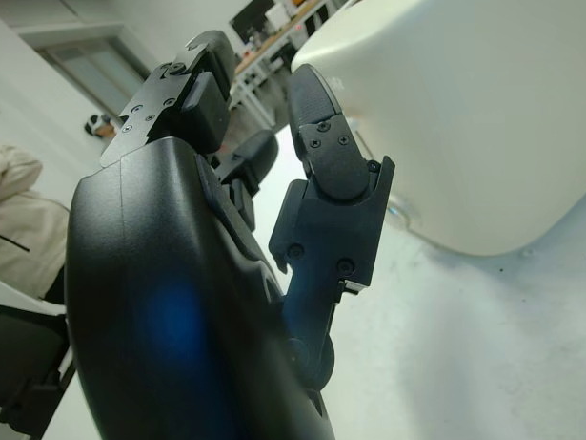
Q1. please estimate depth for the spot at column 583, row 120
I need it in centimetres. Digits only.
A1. 14.9

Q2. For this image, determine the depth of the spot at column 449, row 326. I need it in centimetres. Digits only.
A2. 19.0

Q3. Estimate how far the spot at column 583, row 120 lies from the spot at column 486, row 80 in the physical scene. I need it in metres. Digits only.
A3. 0.072

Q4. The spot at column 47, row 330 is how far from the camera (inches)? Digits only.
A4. 34.2

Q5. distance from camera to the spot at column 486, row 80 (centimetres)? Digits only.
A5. 12.7

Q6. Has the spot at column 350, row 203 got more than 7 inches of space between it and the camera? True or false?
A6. False

